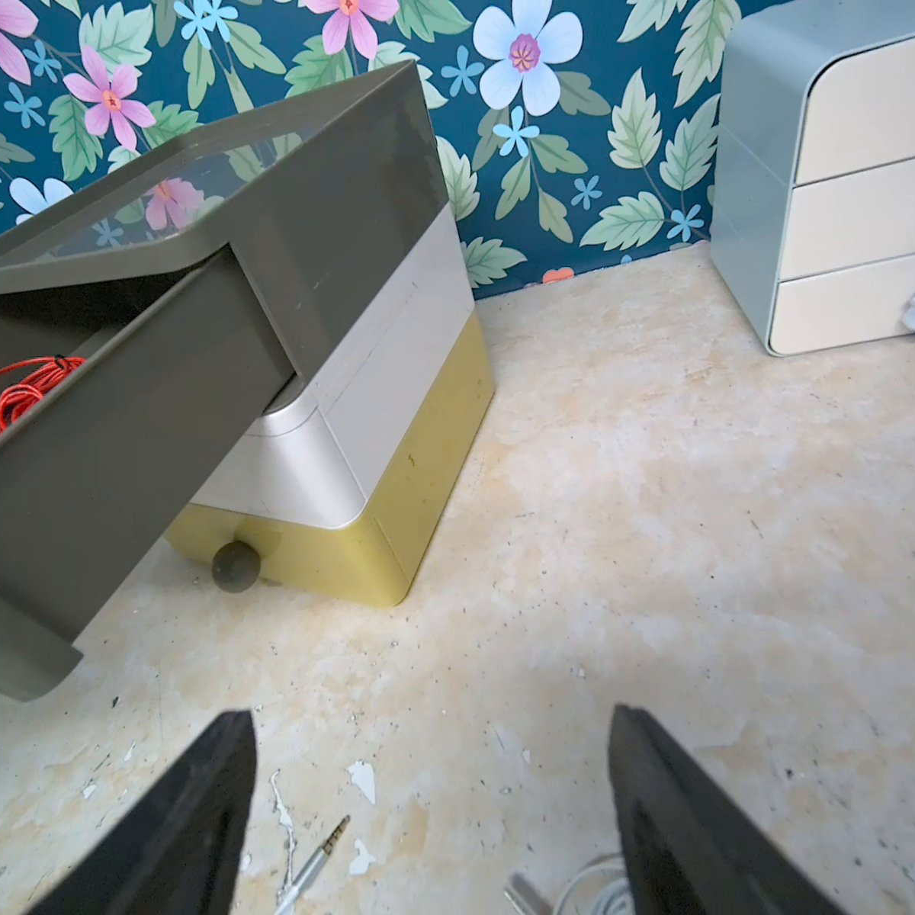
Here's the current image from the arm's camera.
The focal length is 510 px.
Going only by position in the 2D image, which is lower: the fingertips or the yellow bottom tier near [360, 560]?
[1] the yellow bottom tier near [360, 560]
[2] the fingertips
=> [2] the fingertips
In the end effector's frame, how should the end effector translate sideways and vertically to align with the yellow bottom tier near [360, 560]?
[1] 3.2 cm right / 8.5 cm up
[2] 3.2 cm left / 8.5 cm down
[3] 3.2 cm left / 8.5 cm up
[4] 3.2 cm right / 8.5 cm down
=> [2] 3.2 cm left / 8.5 cm down
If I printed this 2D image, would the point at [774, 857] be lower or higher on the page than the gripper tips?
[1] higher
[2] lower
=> [2] lower
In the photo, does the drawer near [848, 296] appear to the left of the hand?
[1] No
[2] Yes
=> [1] No
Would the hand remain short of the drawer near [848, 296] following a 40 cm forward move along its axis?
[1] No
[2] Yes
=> [1] No
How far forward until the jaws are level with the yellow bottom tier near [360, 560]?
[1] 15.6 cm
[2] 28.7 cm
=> [1] 15.6 cm
